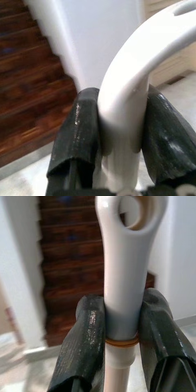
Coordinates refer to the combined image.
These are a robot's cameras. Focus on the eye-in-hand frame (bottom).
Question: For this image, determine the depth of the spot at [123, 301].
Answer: 7.8 centimeters.

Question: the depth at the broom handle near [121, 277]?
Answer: 7.3 centimeters.

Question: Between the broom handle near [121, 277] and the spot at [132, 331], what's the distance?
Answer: 3.1 centimeters.

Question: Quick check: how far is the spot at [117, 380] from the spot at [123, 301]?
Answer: 6.3 centimeters.

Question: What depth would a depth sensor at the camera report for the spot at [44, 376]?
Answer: 102.6 centimeters.

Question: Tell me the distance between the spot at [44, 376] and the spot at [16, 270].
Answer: 63.8 centimeters.

